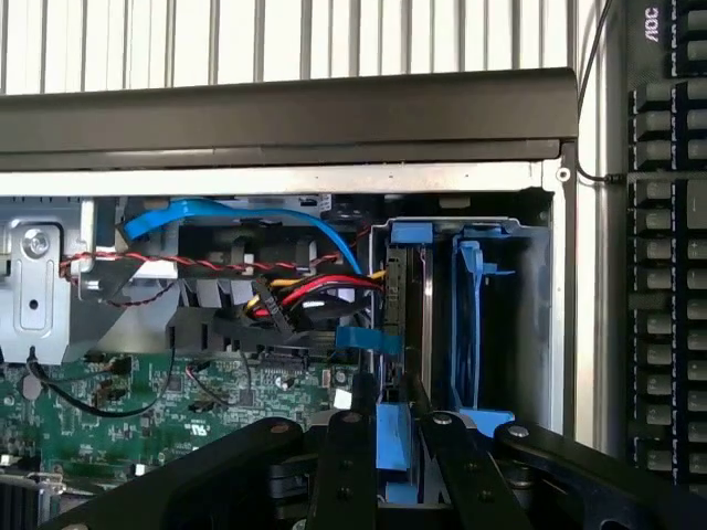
The camera depth at the surface at x=396, y=292 is 17.8 centimetres.
The camera depth at the surface at x=139, y=103 is 17.9 centimetres.
The surface at x=167, y=406 lies at a distance from the surface at x=293, y=363 of about 10.9 centimetres.
The camera is separated from the surface at x=552, y=469 by 9.2 centimetres.
